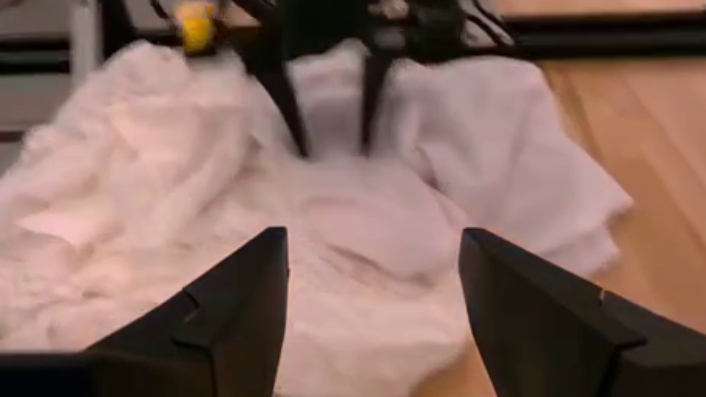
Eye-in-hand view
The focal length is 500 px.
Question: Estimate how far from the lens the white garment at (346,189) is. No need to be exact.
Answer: 14 in.

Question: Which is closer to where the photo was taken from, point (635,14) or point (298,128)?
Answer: Point (298,128).

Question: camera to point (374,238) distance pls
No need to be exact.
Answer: 13 in.

